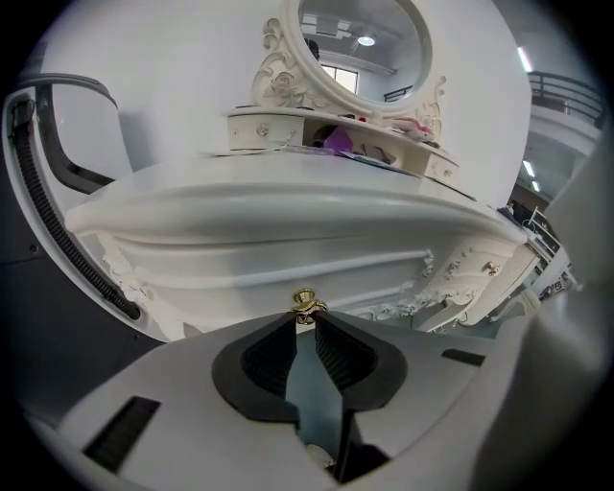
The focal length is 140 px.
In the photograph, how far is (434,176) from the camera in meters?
0.361

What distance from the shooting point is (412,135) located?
11.05 inches

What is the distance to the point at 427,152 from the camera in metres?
0.326

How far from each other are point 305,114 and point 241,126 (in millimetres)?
143

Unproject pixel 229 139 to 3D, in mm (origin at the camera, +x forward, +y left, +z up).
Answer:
(268, 185, 241)

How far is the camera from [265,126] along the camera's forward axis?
0.259 metres

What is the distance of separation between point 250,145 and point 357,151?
0.924 feet

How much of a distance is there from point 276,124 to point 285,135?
3.2 centimetres

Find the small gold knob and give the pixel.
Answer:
[305, 303]

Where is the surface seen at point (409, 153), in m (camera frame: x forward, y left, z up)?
(0.380, -0.330, 0.298)

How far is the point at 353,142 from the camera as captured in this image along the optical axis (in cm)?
34.9

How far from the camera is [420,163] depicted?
36.2cm

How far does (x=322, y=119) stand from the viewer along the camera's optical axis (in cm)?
27.0

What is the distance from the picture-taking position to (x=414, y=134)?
0.275 m
